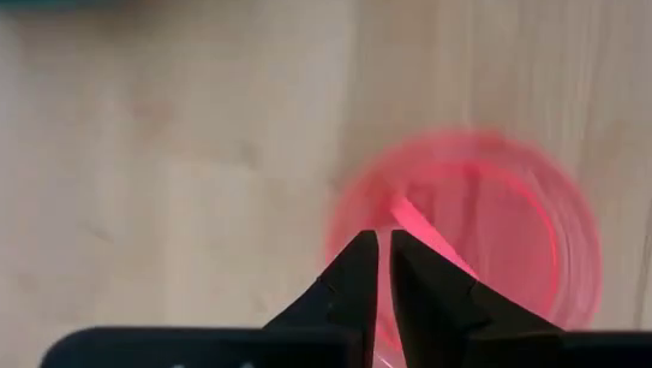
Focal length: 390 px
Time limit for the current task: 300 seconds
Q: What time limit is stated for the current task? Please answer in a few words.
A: 300 seconds
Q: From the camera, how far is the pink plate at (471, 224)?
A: About 22.3 cm from the camera.
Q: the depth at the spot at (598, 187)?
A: That's 21.9 cm.
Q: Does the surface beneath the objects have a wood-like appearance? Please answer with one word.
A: Yes
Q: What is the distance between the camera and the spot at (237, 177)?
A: I'd estimate 22.6 cm.
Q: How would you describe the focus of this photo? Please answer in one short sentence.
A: The photo is noticeably blurry.
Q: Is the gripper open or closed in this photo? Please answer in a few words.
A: Nearly closed
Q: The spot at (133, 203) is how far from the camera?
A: Estimated at 22.9 cm.
